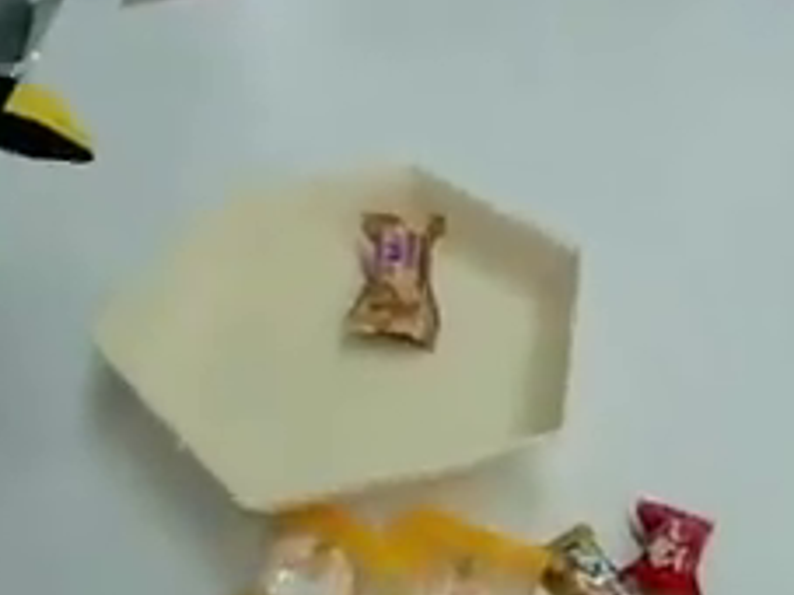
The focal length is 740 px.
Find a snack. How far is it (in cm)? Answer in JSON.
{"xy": [397, 309], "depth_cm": 32.7}
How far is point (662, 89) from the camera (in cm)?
60.5
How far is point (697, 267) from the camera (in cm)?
41.0
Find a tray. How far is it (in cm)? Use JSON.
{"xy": [302, 414], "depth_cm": 29.5}
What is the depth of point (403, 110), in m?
0.521
